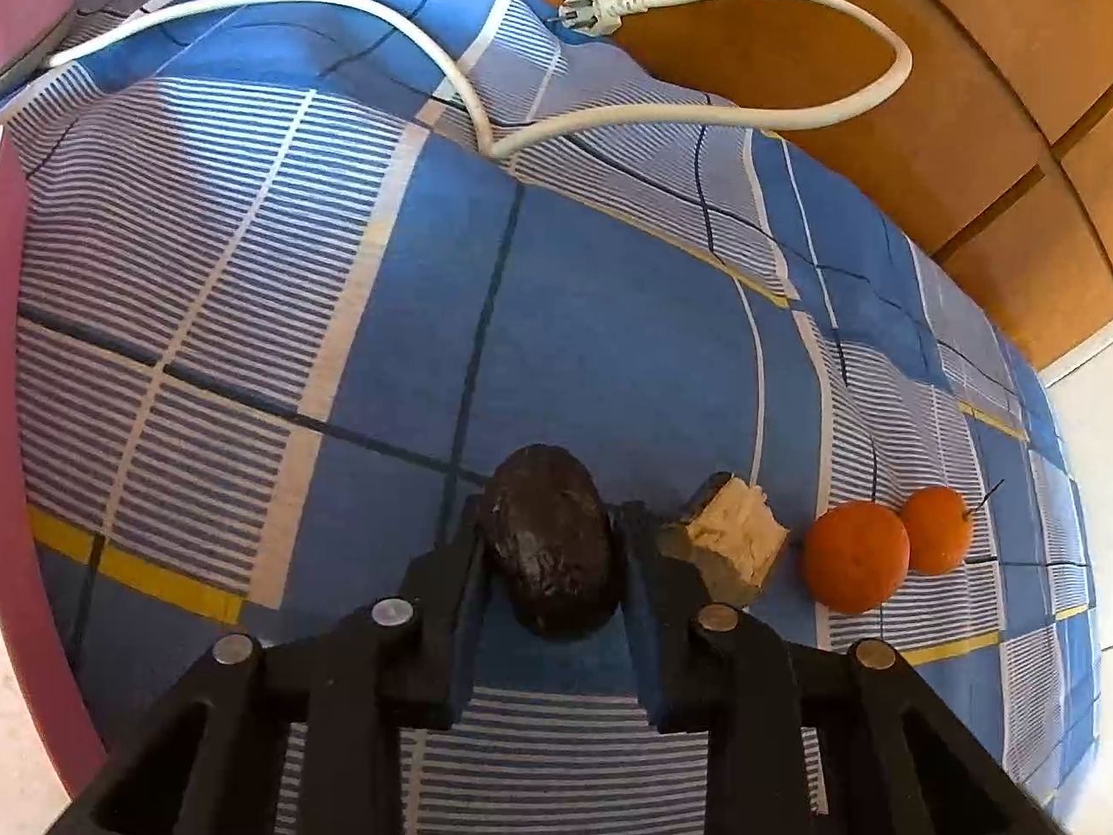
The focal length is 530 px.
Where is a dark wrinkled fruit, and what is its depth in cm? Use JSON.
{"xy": [544, 522], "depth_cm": 9.8}
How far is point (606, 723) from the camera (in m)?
0.11
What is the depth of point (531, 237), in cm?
15.8
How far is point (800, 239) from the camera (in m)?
0.26
